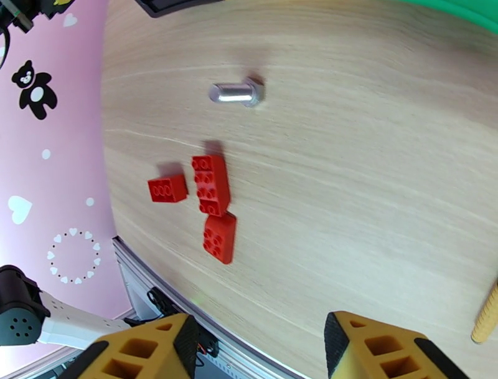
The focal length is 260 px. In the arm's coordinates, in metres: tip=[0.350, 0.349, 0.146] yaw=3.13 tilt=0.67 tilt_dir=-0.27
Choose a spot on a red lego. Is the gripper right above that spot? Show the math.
Red lego: pixel (218, 228)
Where the gripper would land: (366, 214)
Error right in the image ≈ -0.148 m
Error up in the image ≈ -0.046 m
Image right, in the arm's axes = (cos(yaw), sin(yaw)) = (cos(3.13), sin(3.13)) = (-1.000, 0.012)
Image up, in the arm's axes = (-sin(yaw), cos(yaw)) = (-0.012, -1.000)
Move = error right × image right + error up × image up = -0.148 × (-1.000, 0.012) + (-0.046) × (-0.012, -1.000) = (0.149, 0.044) m
Target = tip + move = (0.350, 0.349) + (0.149, 0.044) = (0.499, 0.393) m
Distance to move = √(0.149² + 0.044²) = 0.155 m
Lined up (within 0.02 m)? 0.155 ≥ 0.02, so no
